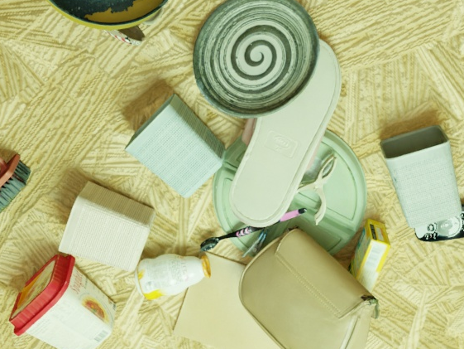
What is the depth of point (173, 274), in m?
1.103
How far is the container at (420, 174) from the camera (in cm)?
106.9
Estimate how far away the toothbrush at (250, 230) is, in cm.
109.4
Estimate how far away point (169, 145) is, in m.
1.017
